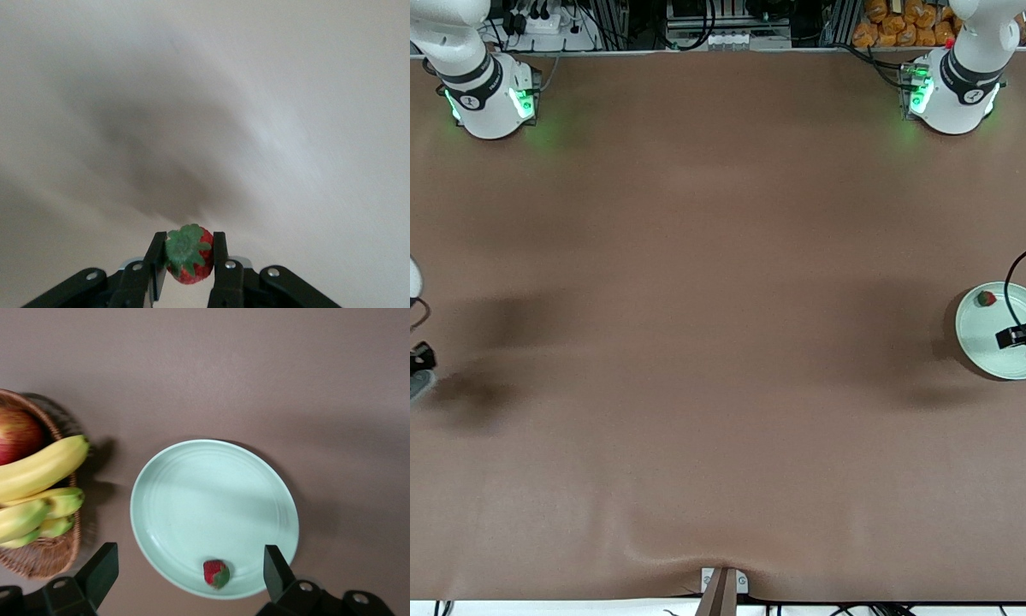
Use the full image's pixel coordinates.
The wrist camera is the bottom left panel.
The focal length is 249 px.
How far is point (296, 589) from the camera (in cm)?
10.3
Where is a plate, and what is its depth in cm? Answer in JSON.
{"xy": [211, 500], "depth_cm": 30.1}
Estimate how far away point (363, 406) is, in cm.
23.8
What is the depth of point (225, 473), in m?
0.288
